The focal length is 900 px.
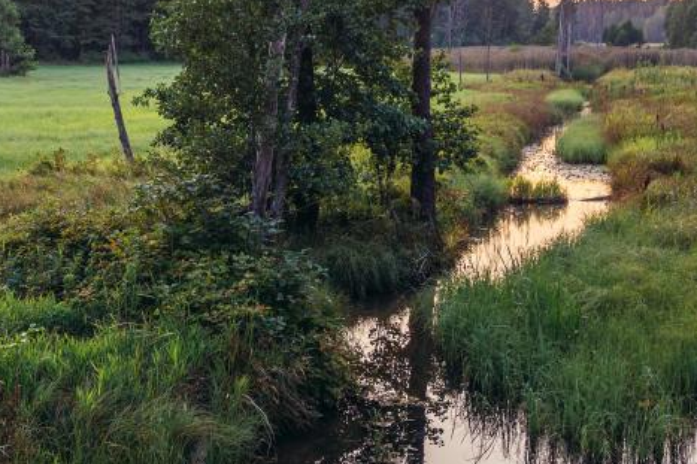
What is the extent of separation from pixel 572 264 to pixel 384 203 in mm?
4572

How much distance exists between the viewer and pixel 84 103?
135 feet

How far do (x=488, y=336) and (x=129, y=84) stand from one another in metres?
45.0

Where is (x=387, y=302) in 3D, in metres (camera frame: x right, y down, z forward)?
(0.63, 1.13, 14.50)

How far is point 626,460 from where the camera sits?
853 centimetres

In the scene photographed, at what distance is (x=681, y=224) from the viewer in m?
15.3

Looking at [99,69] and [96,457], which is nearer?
[96,457]

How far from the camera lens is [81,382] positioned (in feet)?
27.1

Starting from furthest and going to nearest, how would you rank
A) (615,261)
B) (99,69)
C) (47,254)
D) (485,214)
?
(99,69)
(485,214)
(615,261)
(47,254)

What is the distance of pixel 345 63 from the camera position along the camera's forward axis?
590 inches

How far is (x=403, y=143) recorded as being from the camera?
52.7ft

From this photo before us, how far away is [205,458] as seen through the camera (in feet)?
25.9

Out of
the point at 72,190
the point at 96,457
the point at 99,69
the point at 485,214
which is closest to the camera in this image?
the point at 96,457

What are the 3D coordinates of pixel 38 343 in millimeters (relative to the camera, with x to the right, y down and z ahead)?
(-2953, 1067, 8714)

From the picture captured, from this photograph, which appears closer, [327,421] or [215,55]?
[327,421]

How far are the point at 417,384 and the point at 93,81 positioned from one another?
172 feet

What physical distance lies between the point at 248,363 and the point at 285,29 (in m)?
4.77

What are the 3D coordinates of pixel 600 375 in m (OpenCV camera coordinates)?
(2.67, 1.51, 9.47)

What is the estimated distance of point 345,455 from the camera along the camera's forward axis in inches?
354

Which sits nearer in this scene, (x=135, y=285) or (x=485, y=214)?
(x=135, y=285)

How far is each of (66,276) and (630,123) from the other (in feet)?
80.5

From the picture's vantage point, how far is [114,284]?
10261 mm

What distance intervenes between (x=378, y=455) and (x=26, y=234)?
221 inches
